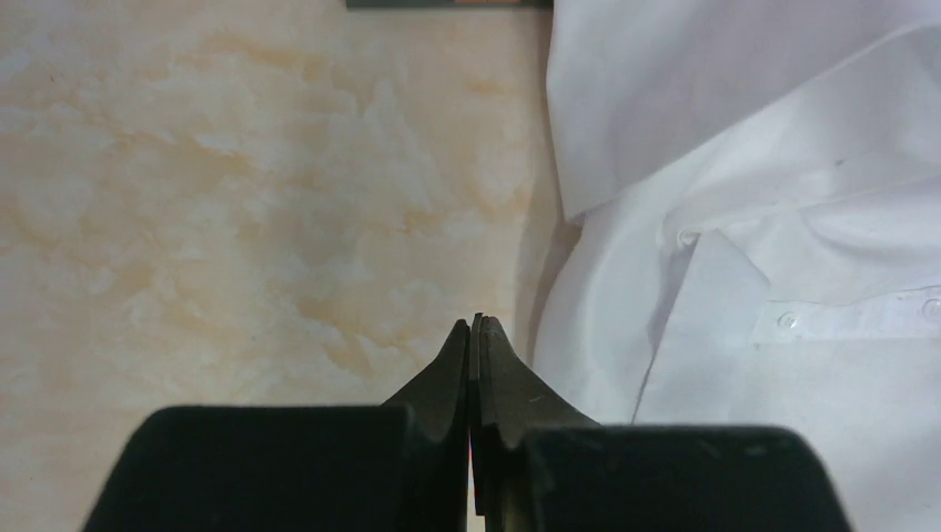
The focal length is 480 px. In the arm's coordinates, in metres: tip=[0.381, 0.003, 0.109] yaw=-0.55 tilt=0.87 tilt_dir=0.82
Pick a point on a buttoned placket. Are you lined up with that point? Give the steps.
Buttoned placket: at (843, 321)
Going straight down, the gripper lands at: (435, 300)
Error right in the picture ~ 0.219 m
Error up in the picture ~ -0.012 m
Picture right, in the arm's axes = (cos(yaw), sin(yaw)) = (cos(-0.55), sin(-0.55)) = (0.853, -0.523)
Picture up, in the arm's axes = (-sin(yaw), cos(yaw)) = (0.523, 0.853)
Move = error right * picture right + error up * picture up = 0.219 * (0.853, -0.523) + (-0.012) * (0.523, 0.853) = (0.181, -0.125) m
Goal = tip + move = (0.381, 0.003) + (0.181, -0.125) = (0.562, -0.122) m
Length of the move = sqrt(0.181**2 + (-0.125)**2) = 0.220 m
Lined up (within 0.02 m)? 0.220 >= 0.02, so no
